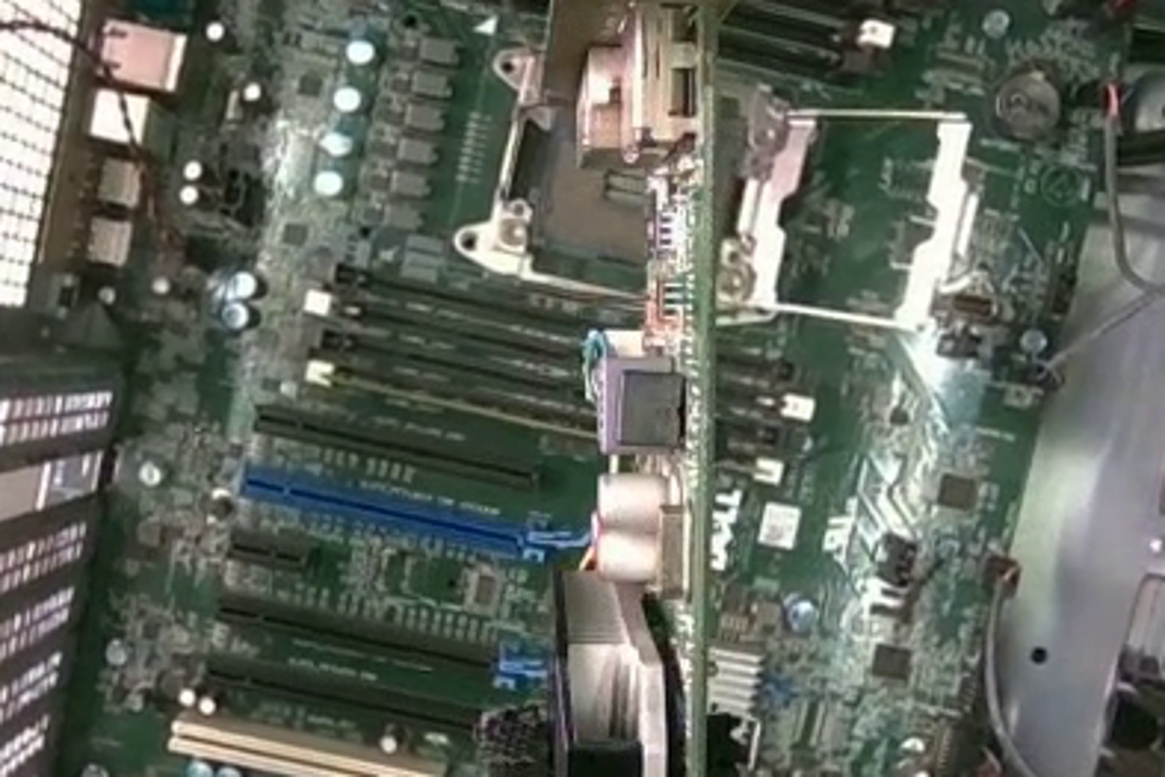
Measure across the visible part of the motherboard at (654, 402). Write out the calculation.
Actual span ≈ 30.2 cm
Endpoints: (85, 303), (1028, 468)
Span in the image = √((1028 − 85)² + (468 − 303)²) = 957 px
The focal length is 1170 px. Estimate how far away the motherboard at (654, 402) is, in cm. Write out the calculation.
Distance from the camera = focal length × actual span / span in the image = 1170 × 30.2 / 957 = 36.9 cm
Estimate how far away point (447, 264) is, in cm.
36.5
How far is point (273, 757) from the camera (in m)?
0.362
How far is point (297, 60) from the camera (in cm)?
36.1
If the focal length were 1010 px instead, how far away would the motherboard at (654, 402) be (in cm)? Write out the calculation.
Distance from the camera = focal length × actual span / span in the image = 1010 × 30.2 / 957 = 31.9 cm
